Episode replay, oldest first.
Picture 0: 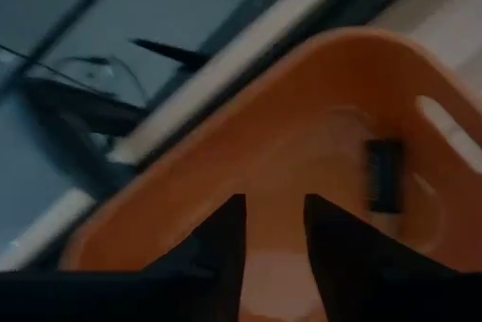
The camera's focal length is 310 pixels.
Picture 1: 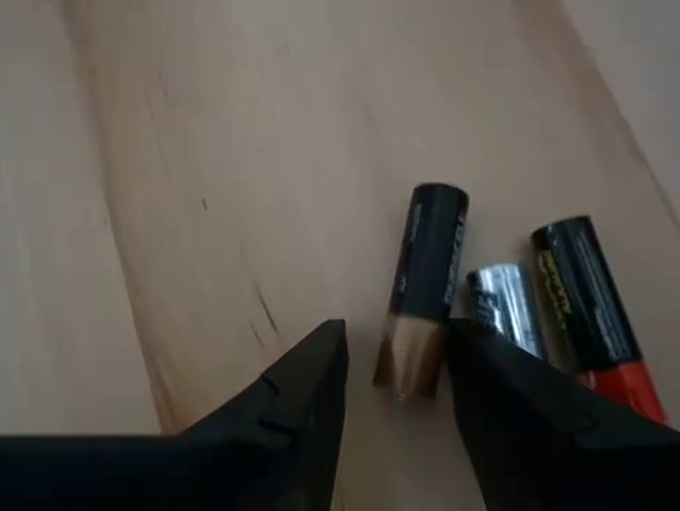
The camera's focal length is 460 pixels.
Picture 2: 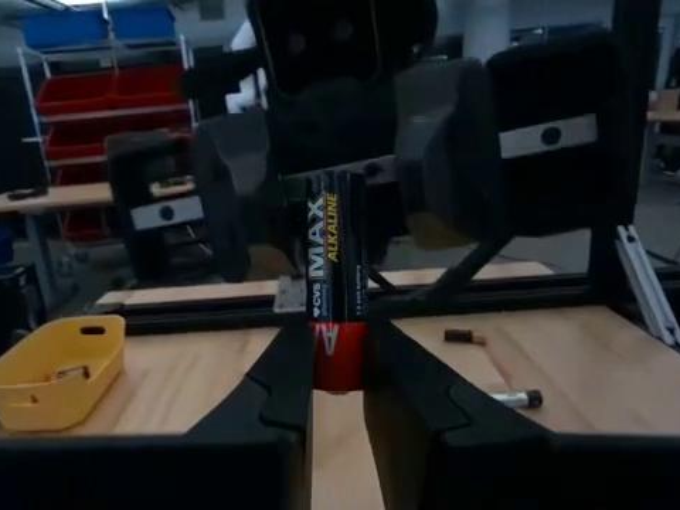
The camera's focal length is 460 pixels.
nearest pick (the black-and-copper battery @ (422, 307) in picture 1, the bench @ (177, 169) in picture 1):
the black-and-copper battery
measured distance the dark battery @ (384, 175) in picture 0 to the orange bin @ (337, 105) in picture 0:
38mm
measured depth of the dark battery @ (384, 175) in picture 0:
132mm
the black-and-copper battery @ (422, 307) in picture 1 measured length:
48mm
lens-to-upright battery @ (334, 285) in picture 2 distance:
101mm
